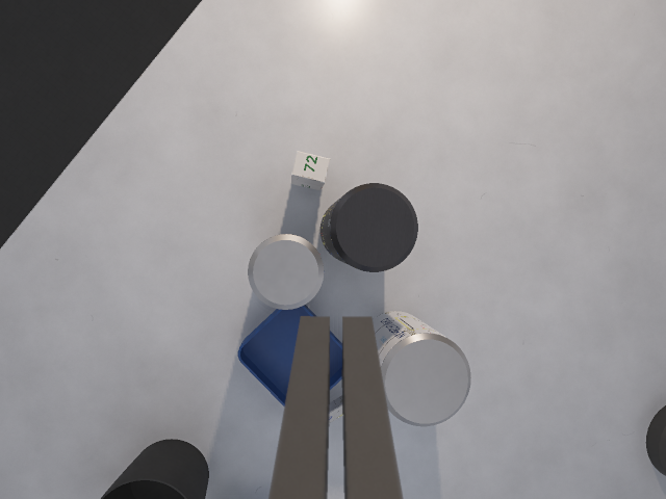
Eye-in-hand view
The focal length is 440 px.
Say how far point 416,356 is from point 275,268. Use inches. 5.1
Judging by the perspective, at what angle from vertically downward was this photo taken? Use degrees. 6
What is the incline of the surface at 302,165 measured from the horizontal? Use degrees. 0
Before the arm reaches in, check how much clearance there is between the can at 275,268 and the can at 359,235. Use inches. 0.5
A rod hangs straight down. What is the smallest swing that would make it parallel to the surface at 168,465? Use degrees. 4
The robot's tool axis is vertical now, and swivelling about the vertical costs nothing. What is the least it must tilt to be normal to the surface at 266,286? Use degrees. 0
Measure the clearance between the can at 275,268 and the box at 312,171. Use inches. 1.9
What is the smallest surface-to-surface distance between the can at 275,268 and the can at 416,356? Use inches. 3.0
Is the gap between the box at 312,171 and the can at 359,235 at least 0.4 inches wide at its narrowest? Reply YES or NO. YES
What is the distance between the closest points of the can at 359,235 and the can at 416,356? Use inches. 2.2
